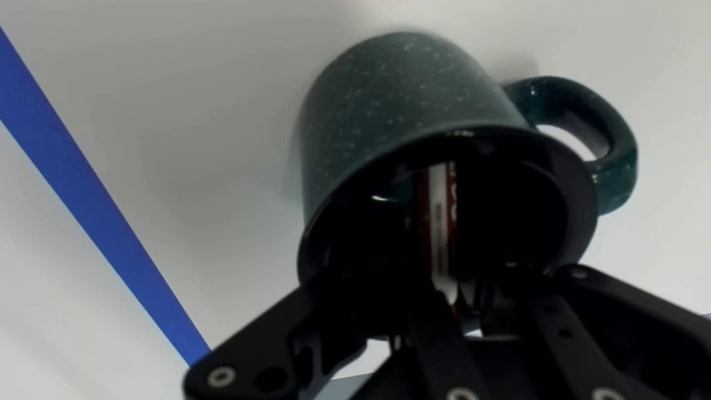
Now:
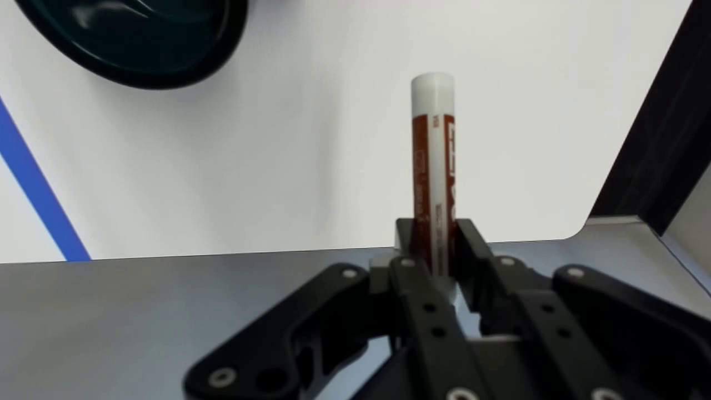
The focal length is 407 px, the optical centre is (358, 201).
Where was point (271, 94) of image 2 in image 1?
hidden
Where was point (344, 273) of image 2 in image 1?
on the gripper
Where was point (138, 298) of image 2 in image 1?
hidden
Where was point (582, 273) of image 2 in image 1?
on the gripper
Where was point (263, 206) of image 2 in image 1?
hidden
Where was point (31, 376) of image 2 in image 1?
out of view
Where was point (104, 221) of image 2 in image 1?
hidden
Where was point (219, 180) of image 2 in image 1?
hidden
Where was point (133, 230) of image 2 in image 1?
hidden
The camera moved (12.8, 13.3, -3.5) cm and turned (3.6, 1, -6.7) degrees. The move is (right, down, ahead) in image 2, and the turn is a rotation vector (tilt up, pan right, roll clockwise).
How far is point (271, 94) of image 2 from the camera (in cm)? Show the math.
Same point in image 1: hidden, so can't triangulate
Estimated depth ≈ 30.4 cm
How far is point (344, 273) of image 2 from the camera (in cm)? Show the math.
Same point in image 1: it moves with the camera, so can't triangulate
Estimated depth ≈ 11.9 cm
